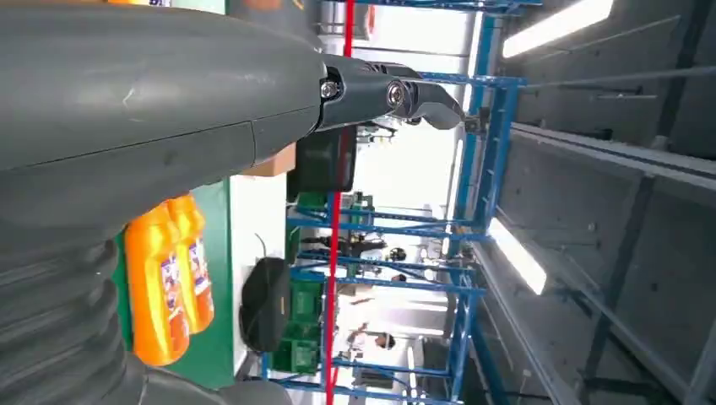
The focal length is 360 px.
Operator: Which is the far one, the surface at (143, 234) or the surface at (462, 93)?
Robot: I'd go with the surface at (462, 93).
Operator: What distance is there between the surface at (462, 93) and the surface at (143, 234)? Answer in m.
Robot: Just about 4.56 metres.
